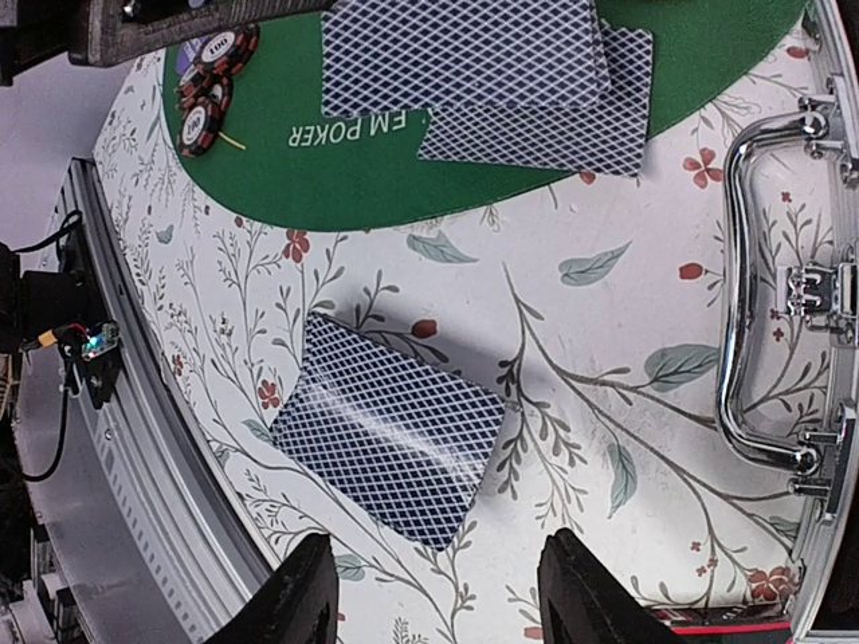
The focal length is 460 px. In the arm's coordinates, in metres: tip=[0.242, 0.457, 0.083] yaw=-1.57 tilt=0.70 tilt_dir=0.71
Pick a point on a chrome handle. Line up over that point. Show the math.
Chrome handle: pixel (803, 126)
Spot straight below the gripper: (531, 474)
Gap right in the image ≈ 0.098 m
Gap up in the image ≈ 0.105 m
Image right, in the arm's axes = (cos(yaw), sin(yaw)) = (cos(-1.57), sin(-1.57)) = (0.001, -1.000)
Image up, in the arm's axes = (-sin(yaw), cos(yaw)) = (1.000, 0.001)
Move = gap right * image right + gap up * image up = 0.098 * (0.001, -1.000) + 0.105 * (1.000, 0.001) = (0.105, -0.098) m
Target = tip + move = (0.242, 0.457) + (0.105, -0.098) = (0.347, 0.359) m
Length of the move = sqrt(0.105^2 + (-0.098)^2) = 0.144 m
Lined up before the move (within 0.02 m)? 0.144 >= 0.02, so no
